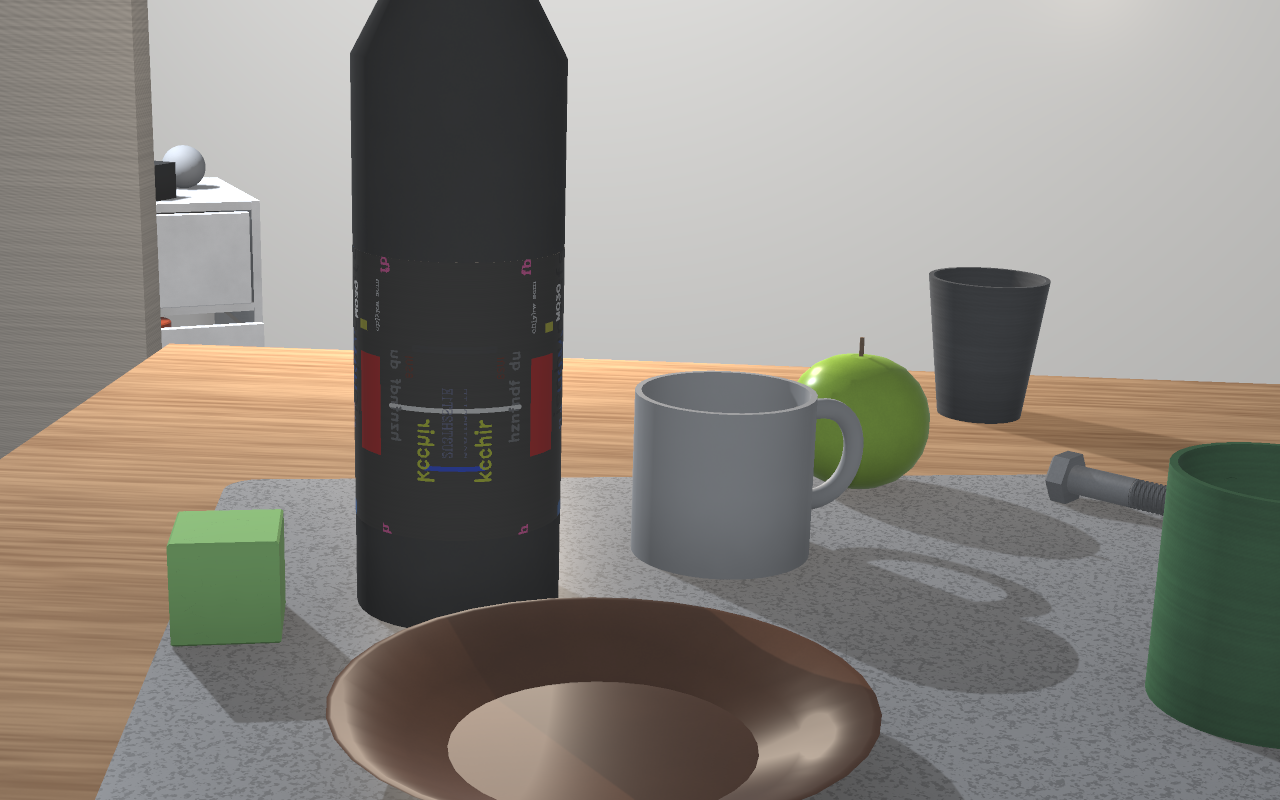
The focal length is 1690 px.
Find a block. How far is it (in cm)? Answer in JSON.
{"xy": [226, 577], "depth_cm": 67.2}
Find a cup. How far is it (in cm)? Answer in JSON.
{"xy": [984, 340], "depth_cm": 104.1}
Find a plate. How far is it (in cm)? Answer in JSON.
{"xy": [602, 705], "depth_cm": 62.5}
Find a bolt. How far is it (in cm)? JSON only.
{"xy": [1100, 485], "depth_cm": 88.1}
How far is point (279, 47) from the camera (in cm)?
457.9
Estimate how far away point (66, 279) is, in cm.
207.0
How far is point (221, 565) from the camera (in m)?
0.671
